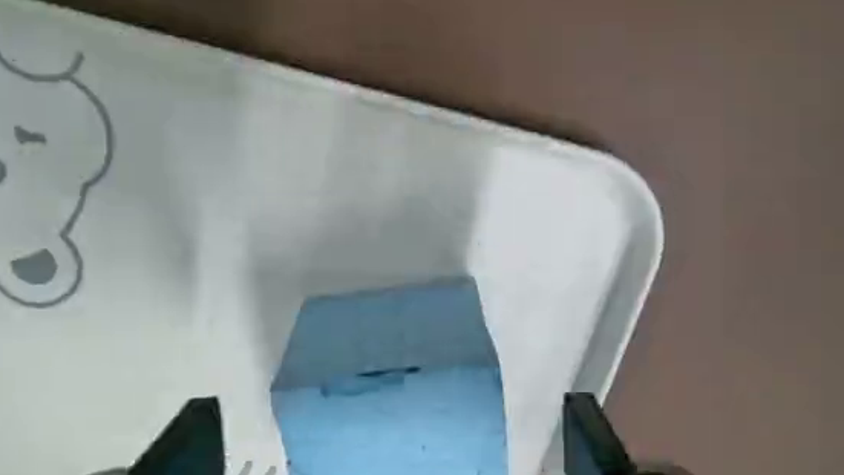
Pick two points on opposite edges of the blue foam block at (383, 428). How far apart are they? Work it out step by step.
Physical size: about 5.8 cm
Edges: (283, 442), (502, 412)
Apparent size = sqrt((502 - 283)^2 + (442 - 412)^2) = 221 px
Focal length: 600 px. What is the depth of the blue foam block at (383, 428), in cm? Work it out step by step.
Depth = focal length * physical size / apparent size = 600 * 5.8 / 221 = 15.7 cm
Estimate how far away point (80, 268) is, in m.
0.202
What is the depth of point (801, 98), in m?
0.195
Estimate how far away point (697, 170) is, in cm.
20.1
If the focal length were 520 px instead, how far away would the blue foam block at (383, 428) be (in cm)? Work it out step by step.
Depth = focal length * physical size / apparent size = 520 * 5.8 / 221 = 13.6 cm
